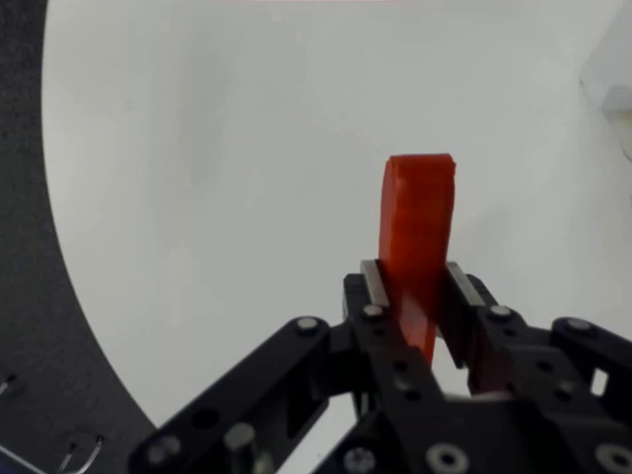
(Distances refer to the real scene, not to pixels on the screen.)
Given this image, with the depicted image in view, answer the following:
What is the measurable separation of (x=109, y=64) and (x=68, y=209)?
5.82 inches

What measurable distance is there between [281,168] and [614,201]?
7.90 inches

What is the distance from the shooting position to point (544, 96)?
23.3 cm

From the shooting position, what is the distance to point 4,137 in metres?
1.339

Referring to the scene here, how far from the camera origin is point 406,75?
0.244m

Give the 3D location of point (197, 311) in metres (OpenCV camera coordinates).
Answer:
(-0.109, 0.068, 0.416)

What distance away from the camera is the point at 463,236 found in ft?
0.970

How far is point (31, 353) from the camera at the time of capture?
2.015 meters

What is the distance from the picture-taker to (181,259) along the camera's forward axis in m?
0.381

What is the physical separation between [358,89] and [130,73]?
5.82 inches

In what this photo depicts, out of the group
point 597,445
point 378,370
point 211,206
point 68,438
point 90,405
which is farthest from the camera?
point 68,438

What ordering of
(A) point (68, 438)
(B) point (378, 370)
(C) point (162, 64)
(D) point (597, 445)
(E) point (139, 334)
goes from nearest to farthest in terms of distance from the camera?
(D) point (597, 445), (B) point (378, 370), (C) point (162, 64), (E) point (139, 334), (A) point (68, 438)

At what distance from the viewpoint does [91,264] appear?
41.6 centimetres

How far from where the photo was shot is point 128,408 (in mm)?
1966

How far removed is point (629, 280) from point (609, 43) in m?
0.153

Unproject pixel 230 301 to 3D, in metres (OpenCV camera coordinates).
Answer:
(-0.075, 0.057, 0.396)

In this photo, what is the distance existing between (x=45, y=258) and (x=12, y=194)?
0.850 ft

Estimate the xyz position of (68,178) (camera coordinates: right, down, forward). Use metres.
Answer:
(-0.196, -0.047, 0.360)

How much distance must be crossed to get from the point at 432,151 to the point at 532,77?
0.211 ft

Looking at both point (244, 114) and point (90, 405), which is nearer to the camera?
point (244, 114)

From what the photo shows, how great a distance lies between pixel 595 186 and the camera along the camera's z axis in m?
0.254

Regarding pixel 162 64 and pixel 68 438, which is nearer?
pixel 162 64

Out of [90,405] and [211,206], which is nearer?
[211,206]
